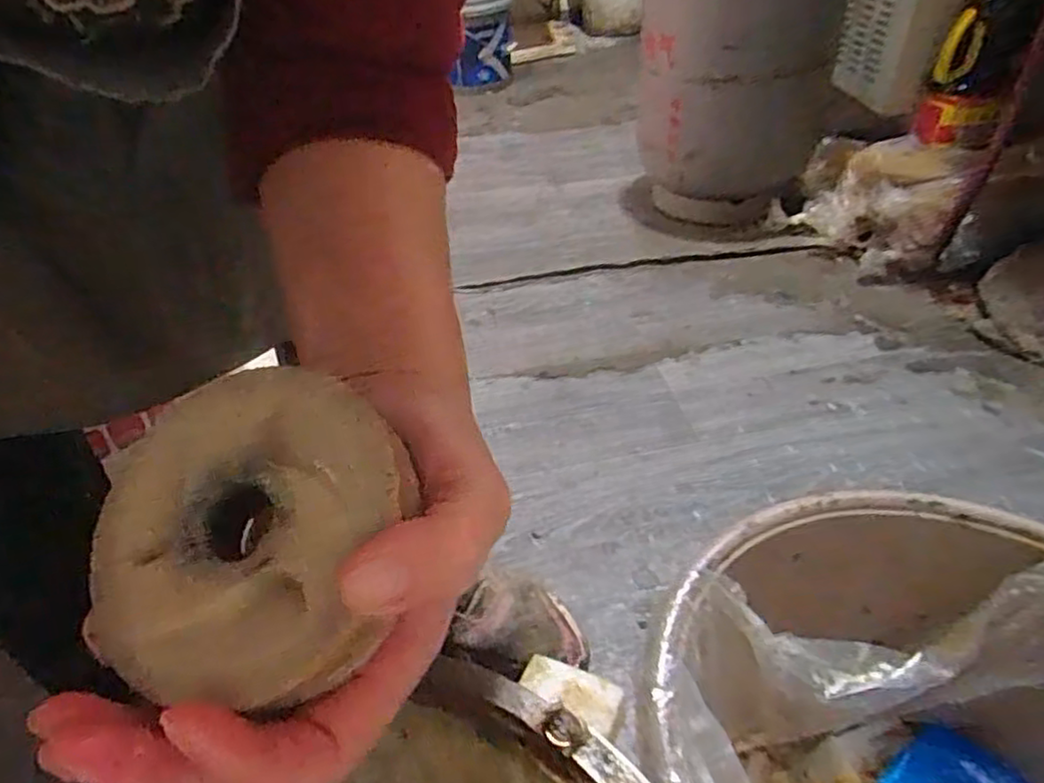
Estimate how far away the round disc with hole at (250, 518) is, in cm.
18.9
